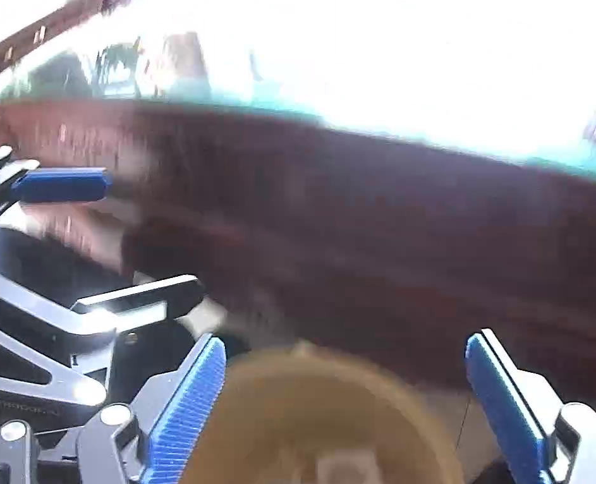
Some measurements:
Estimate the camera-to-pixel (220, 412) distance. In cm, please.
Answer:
39
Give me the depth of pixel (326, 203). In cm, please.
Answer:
27
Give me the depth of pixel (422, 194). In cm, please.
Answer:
22
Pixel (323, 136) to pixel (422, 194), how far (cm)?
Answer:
7
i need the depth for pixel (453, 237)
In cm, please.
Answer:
24
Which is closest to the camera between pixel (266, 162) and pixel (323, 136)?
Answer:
pixel (323, 136)
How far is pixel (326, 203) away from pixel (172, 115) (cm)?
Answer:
13
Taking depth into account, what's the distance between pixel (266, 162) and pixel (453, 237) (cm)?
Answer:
14
